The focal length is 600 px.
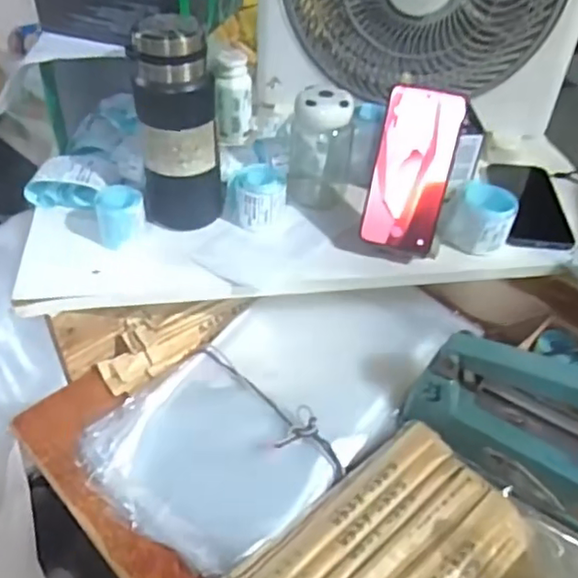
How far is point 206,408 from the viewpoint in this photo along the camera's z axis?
1.954 ft

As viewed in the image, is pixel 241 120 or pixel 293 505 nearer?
pixel 293 505

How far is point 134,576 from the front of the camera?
517mm

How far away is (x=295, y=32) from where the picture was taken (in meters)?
0.767

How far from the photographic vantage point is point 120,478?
0.566m

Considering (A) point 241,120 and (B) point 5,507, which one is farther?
(A) point 241,120

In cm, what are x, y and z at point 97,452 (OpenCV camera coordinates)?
(-18.7, 16.0, 58.7)

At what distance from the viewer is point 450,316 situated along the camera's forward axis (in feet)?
2.458

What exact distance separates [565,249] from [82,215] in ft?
1.796

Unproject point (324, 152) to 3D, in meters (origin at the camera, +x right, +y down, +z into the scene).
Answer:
(0.043, -0.164, 0.725)

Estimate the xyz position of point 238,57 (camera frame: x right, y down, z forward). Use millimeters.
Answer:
(-64, -289, 750)

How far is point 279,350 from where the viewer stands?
2.172 feet

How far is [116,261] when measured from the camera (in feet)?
2.070

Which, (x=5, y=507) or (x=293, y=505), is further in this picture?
(x=293, y=505)

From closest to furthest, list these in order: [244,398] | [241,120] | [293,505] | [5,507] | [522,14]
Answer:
[5,507] < [293,505] < [244,398] < [522,14] < [241,120]

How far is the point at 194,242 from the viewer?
654 mm

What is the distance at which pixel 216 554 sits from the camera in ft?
1.689

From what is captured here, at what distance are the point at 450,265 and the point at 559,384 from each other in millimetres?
183

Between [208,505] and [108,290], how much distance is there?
238 millimetres

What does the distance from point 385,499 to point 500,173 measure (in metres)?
0.510

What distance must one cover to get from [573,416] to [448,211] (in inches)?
9.96

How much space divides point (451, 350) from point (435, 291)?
21.2 centimetres

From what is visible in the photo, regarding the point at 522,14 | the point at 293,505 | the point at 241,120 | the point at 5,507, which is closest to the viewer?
the point at 5,507
